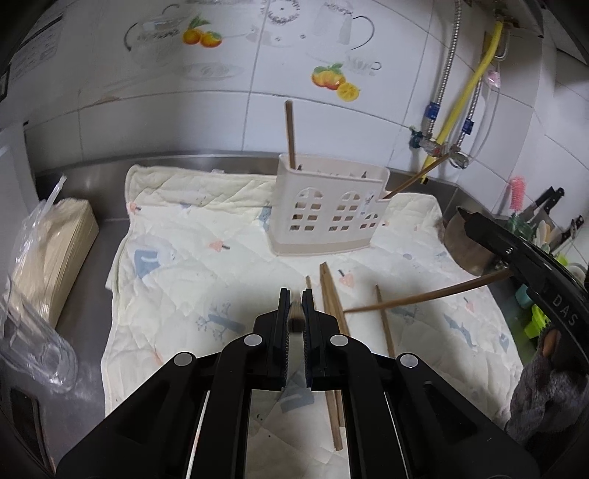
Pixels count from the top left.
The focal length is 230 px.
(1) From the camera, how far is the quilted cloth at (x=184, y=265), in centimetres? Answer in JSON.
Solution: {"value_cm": 29.4}
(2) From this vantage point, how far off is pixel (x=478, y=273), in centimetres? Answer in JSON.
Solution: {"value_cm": 41.5}
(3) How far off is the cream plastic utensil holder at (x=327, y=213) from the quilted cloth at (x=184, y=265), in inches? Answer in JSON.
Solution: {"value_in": 8.7}
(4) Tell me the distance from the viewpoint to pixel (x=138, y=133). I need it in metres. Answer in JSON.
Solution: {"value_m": 0.293}
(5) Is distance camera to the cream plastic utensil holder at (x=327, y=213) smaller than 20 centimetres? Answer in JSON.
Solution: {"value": false}
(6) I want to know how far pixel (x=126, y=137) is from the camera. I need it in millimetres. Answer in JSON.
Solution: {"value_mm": 287}
